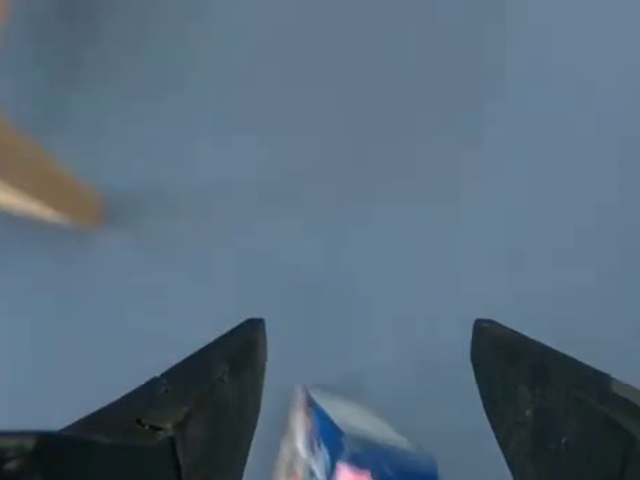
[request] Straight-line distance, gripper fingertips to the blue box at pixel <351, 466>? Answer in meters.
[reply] 0.082 metres
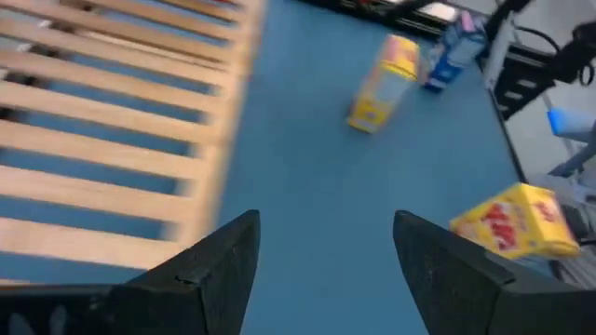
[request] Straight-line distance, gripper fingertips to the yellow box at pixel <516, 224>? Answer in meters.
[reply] 0.308 metres
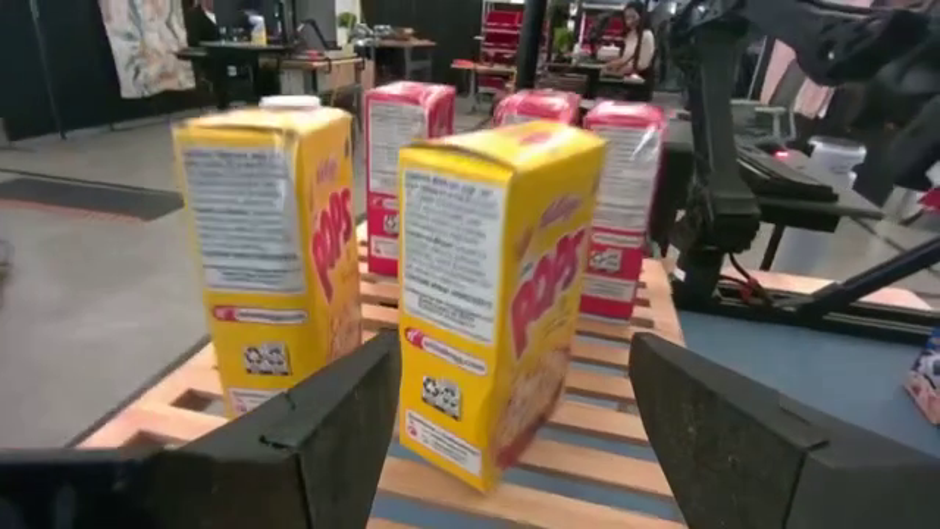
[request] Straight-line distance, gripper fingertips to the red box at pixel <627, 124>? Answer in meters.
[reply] 0.178 metres
